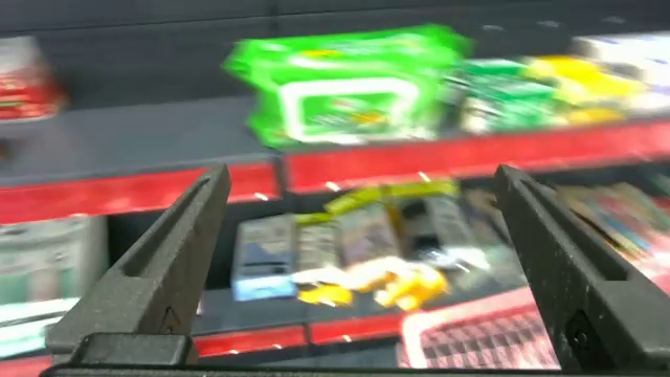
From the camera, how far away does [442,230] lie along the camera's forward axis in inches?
28.04

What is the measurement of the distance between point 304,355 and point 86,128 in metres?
0.575

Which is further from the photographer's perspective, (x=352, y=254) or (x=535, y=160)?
(x=352, y=254)

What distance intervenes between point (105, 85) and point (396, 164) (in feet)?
1.456

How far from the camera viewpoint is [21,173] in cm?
36.1

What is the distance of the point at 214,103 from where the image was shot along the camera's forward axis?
1.511 ft

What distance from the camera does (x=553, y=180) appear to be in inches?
34.91

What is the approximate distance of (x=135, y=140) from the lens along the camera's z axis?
39.9 centimetres

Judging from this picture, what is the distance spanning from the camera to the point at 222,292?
2.343 ft

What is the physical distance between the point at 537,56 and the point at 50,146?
0.693 metres

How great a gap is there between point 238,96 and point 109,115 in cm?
16.5

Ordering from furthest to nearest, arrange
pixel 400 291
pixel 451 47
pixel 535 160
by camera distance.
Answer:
1. pixel 400 291
2. pixel 535 160
3. pixel 451 47

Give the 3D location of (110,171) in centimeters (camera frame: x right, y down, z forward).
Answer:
(-23.7, -1.7, 36.0)

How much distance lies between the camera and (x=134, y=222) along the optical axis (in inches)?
31.18

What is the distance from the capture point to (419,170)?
1.292 feet

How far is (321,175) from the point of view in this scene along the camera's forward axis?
1.239 feet

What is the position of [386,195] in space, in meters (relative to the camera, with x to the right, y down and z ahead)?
(0.114, 0.018, 0.773)

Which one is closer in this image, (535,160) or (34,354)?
(535,160)

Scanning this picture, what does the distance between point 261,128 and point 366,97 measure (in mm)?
132

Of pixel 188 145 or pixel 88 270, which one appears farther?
pixel 88 270

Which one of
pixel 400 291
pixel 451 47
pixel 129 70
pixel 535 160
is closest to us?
pixel 451 47

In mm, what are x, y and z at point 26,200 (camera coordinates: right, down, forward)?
(-322, 14, 357)

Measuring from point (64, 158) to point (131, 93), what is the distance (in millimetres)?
149
